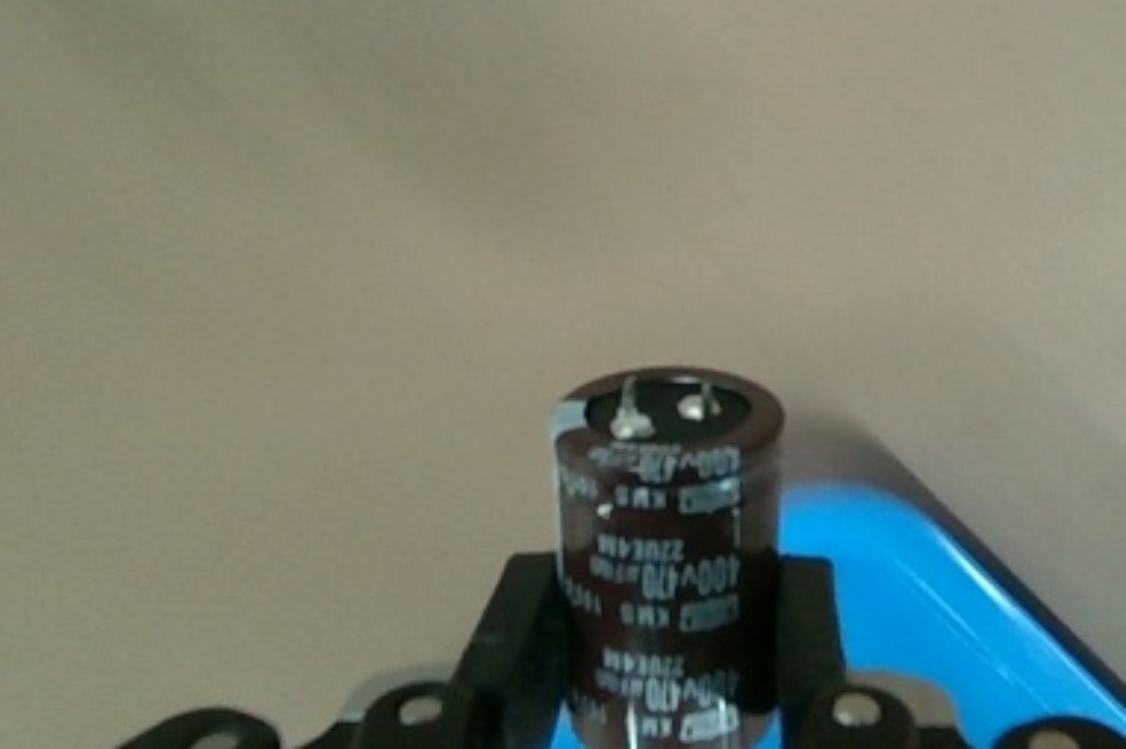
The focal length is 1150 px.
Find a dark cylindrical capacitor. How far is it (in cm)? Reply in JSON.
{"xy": [661, 544], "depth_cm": 13.4}
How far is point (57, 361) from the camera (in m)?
0.321
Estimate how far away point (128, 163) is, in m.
0.309
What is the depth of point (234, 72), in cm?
30.1
